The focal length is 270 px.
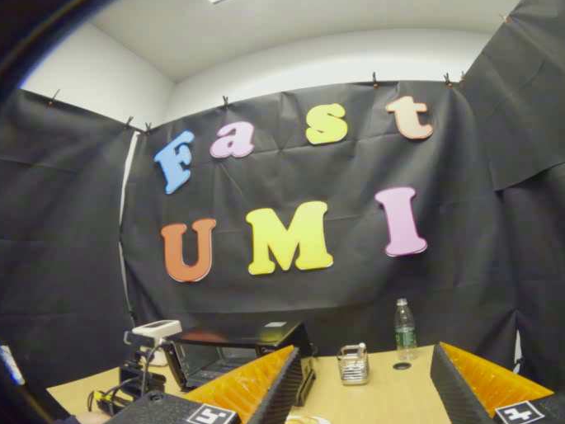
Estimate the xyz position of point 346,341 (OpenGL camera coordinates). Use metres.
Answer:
(0.219, -0.560, -0.887)

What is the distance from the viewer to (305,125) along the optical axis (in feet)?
4.245

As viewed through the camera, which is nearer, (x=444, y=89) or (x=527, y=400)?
(x=527, y=400)

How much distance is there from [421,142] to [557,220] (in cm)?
72.0

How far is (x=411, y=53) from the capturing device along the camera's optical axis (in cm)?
168.2

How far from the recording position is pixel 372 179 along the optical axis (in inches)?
42.25

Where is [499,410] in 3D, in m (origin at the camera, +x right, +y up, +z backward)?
(0.068, -0.077, -0.042)

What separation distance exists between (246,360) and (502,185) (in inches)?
46.54

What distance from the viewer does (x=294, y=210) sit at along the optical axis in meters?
1.140

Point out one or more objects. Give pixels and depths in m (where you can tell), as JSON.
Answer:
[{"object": "small metal holder", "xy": [352, 365], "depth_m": 0.560}, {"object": "oven", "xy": [237, 352]}]

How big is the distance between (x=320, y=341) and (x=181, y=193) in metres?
1.073

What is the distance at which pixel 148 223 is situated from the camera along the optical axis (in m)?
1.372

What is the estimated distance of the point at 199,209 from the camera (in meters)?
1.293

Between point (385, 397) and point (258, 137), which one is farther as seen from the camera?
point (258, 137)

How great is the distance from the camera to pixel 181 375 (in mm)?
549

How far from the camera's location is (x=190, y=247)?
1.234 metres

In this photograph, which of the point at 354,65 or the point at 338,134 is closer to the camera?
the point at 338,134

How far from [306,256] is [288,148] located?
58.5 cm
